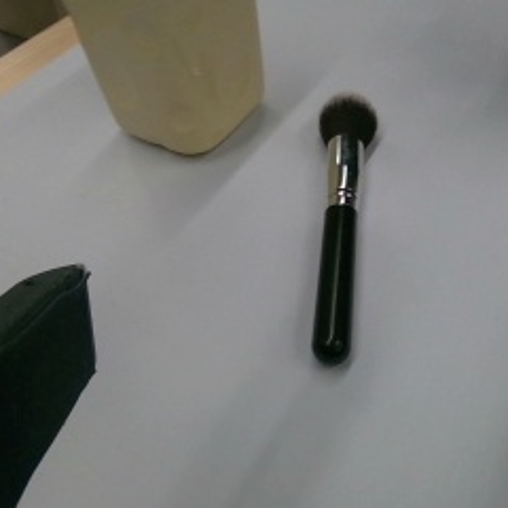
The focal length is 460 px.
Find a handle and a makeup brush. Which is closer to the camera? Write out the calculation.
Handle: pixel (339, 238), depth ≈ 21.7 cm
Makeup brush: pixel (348, 121), depth ≈ 25.7 cm
Comparison: 21.7 < 25.7
Answer: handle
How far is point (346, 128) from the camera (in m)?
0.256
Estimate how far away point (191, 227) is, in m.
0.252
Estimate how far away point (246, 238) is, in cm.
24.3
